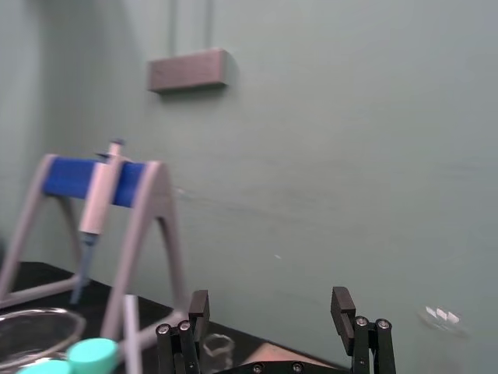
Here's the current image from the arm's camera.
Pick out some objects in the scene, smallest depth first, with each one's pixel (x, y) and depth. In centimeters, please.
1. turquoise cap: [92, 355], 22.4 cm
2. clear glass dish: [28, 337], 28.5 cm
3. small glass beaker: [216, 356], 36.7 cm
4. blue and white pipette stand: [145, 188], 42.2 cm
5. pipette: [106, 174], 44.3 cm
6. wall electrical box: [207, 68], 79.4 cm

